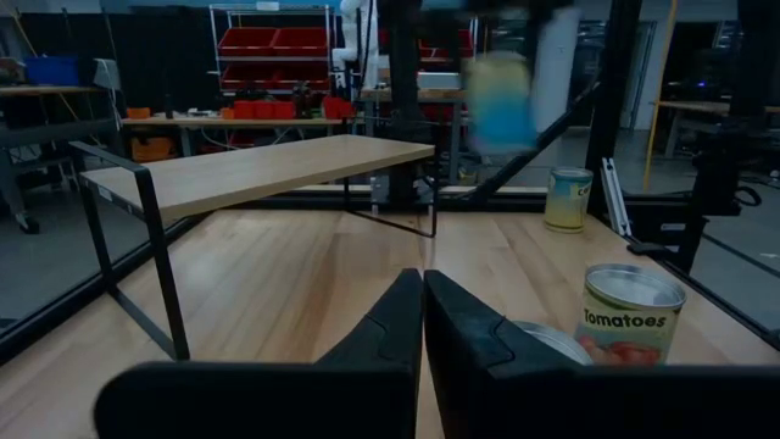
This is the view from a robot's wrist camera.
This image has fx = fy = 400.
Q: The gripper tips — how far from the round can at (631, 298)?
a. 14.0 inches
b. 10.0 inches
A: b.
